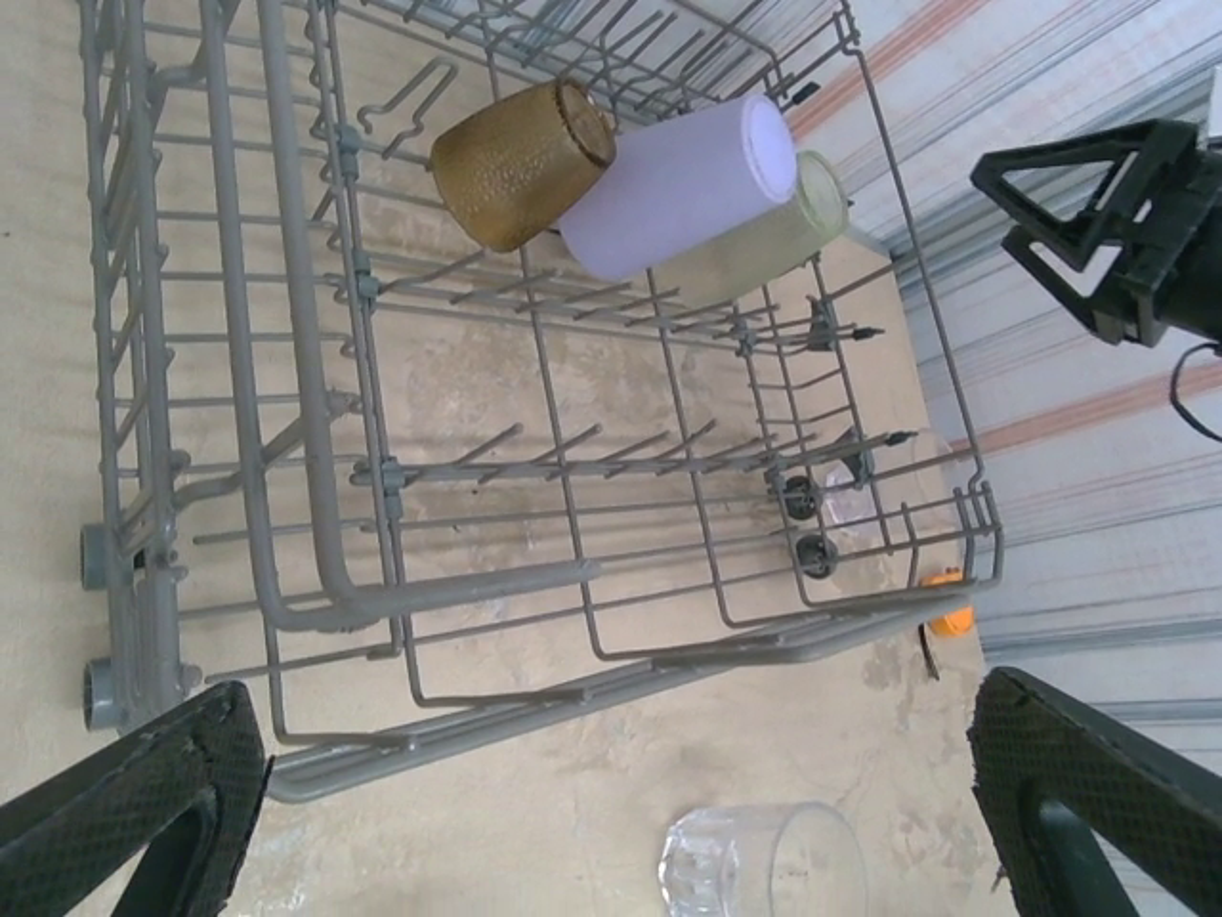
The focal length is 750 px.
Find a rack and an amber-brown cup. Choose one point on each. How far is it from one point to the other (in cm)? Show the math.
Rack: pixel (302, 243), depth ≈ 14.1 cm
Amber-brown cup: pixel (516, 163), depth ≈ 37.6 cm
Offset in the image plane ≈ 10.8 cm
Depth offset = 37.6 - 14.1 = 23.5 cm
Total distance = √(offset in the image plane² + depth offset²) = √(10.8² + 23.5²) = 25.9 cm
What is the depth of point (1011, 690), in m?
0.086
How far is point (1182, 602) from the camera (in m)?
0.694
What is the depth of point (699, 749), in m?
0.479
